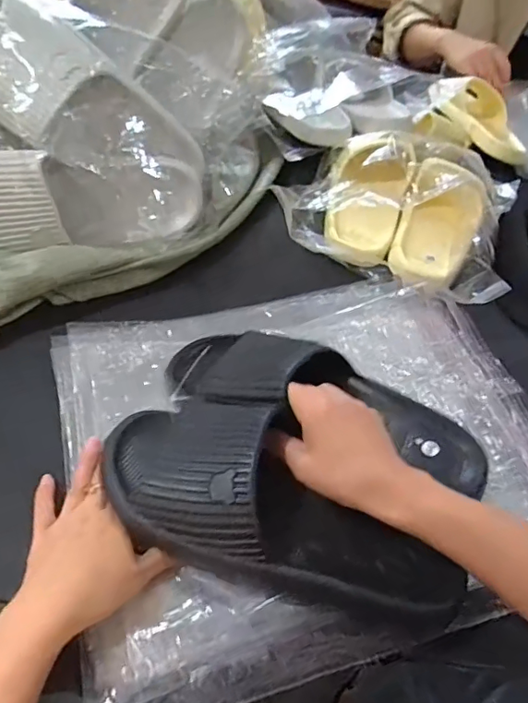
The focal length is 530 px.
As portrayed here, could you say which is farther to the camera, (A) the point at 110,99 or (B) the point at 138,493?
(A) the point at 110,99

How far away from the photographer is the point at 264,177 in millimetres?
705

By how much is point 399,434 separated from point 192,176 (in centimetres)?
35.9

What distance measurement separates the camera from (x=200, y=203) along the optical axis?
1.979 ft

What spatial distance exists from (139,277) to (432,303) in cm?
31.4

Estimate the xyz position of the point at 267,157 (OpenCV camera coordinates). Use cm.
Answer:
(0.5, -27.8, 75.2)

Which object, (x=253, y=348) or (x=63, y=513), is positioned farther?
(x=253, y=348)

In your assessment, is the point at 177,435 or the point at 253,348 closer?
the point at 177,435

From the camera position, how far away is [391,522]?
34.0 cm

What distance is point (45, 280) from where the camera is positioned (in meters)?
0.499

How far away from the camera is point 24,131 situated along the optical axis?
1.596 ft

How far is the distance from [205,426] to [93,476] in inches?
3.85

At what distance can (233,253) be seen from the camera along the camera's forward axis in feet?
2.069

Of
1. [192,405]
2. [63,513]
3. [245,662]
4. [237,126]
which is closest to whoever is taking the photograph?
[245,662]

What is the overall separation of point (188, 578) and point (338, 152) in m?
0.535

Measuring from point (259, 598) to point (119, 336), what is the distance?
0.864 feet

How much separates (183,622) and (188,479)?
98 millimetres

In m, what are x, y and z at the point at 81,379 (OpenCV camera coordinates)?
(-0.161, 0.025, 0.463)

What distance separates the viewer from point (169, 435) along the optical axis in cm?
40.3

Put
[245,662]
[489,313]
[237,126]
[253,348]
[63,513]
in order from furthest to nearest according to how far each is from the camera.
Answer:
[237,126] > [489,313] > [253,348] > [63,513] > [245,662]

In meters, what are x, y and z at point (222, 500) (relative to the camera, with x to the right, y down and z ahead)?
(-0.028, 0.098, 0.344)

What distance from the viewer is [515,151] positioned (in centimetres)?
80.3

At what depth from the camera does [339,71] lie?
0.756 meters
